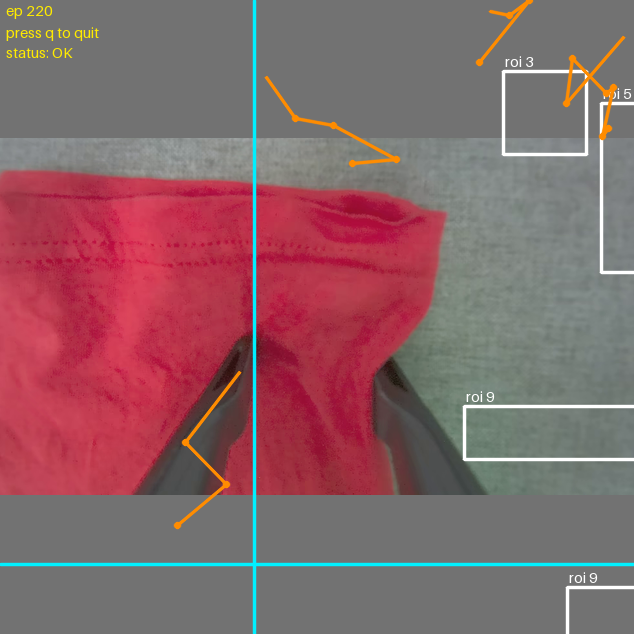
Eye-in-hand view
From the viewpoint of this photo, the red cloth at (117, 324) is 11.8 cm away.
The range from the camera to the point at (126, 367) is 11.5 cm.
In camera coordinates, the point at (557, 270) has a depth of 9.4 cm.
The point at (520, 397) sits 9.9 cm from the camera.
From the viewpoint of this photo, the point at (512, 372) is 9.9 cm away.
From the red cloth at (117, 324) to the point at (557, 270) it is 15.0 cm.
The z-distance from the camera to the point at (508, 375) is 9.9 cm.
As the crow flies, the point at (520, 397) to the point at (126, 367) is 13.7 cm.
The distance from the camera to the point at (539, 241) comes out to 9.4 cm.
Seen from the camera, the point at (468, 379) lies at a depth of 9.9 cm.
